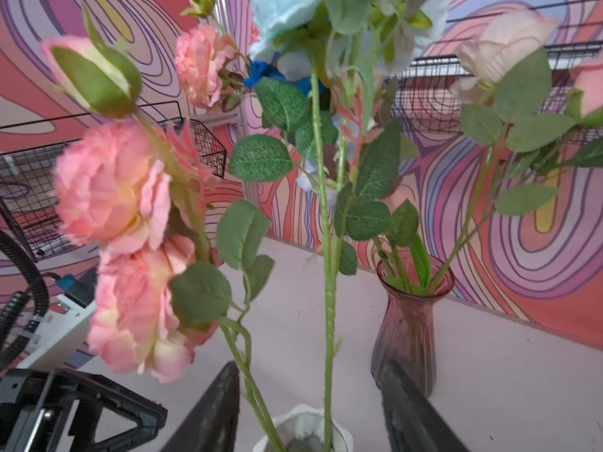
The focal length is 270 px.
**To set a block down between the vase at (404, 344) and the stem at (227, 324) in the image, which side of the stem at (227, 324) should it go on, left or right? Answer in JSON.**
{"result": "right"}

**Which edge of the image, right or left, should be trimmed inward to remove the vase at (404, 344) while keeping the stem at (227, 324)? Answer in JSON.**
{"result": "right"}

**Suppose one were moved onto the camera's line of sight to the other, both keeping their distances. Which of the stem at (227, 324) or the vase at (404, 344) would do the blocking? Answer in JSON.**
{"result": "the stem"}

